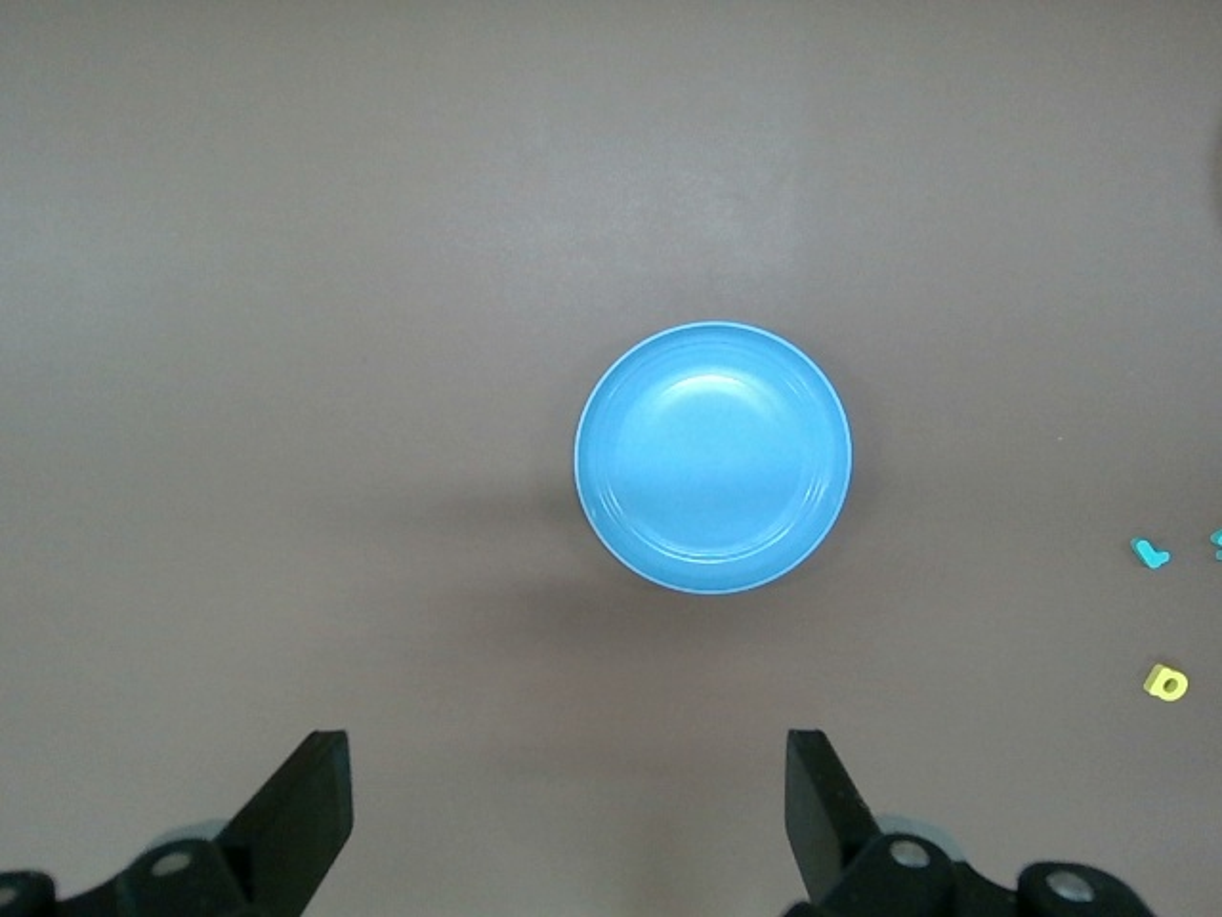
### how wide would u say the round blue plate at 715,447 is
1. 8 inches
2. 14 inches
1. 8 inches

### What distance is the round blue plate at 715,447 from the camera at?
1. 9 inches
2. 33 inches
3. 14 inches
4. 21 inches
4. 21 inches

